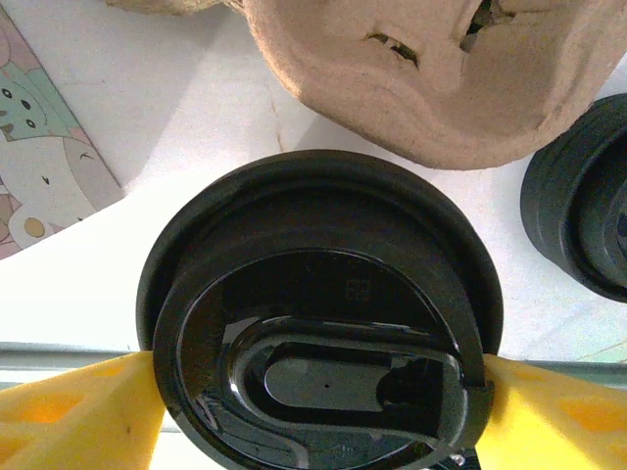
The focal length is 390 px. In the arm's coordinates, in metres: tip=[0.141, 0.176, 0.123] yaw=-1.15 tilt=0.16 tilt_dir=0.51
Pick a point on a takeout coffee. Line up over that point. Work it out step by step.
Takeout coffee: pixel (323, 323)
Spot straight below the gripper: (317, 372)
Gap right in the picture ≈ 0.001 m
Gap up in the picture ≈ 0.020 m
Picture right, in the arm's axes = (cos(yaw), sin(yaw)) = (cos(-1.15), sin(-1.15)) = (0.408, -0.913)
Picture up, in the arm's axes = (-sin(yaw), cos(yaw)) = (0.913, 0.408)
Move = gap right × picture right + gap up × picture up = 0.001 × (0.408, -0.913) + 0.020 × (0.913, 0.408) = (0.019, 0.007) m
New position = tip + move = (0.141, 0.176) + (0.019, 0.007) = (0.160, 0.183) m
Length of the move = √(0.019² + 0.007²) = 0.02025 m
Lined up before moving (within 0.02 m)? 0.02025 ≥ 0.02, so no
